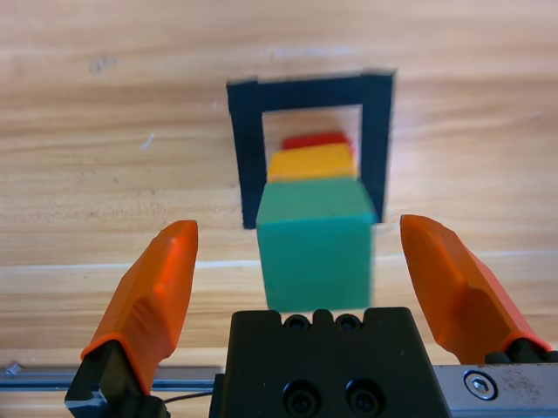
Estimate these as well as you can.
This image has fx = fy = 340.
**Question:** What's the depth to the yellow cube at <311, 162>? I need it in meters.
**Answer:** Roughly 0.177 m.

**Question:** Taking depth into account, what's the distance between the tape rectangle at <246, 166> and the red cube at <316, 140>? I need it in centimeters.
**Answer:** Roughly 5.0 cm.

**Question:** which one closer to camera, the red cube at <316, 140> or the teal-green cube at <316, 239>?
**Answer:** The teal-green cube.

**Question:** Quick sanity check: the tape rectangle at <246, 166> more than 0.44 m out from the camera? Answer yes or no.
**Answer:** No.

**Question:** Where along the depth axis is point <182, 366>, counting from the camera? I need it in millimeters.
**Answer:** Roughly 319 mm.

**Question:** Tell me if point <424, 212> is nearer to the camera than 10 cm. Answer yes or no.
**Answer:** No.

